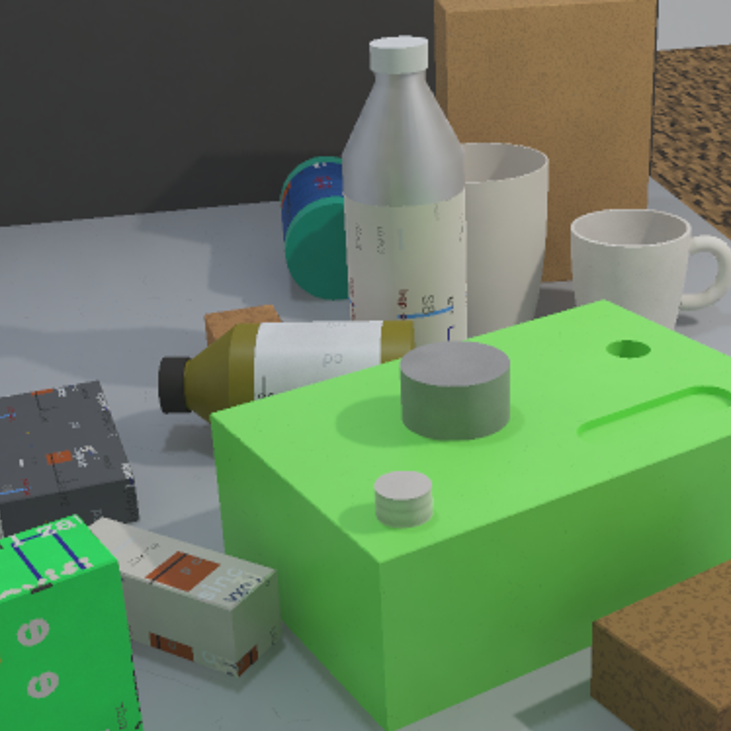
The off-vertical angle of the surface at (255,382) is 27 degrees.
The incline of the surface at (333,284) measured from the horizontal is 90 degrees.
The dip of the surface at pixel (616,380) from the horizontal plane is 0 degrees.
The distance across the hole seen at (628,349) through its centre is 0.8 inches.
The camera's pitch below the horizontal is 25 degrees.
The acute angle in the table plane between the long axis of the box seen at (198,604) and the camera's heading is 58 degrees.
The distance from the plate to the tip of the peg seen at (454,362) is 1.0 inches.
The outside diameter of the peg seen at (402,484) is 0.8 inches.
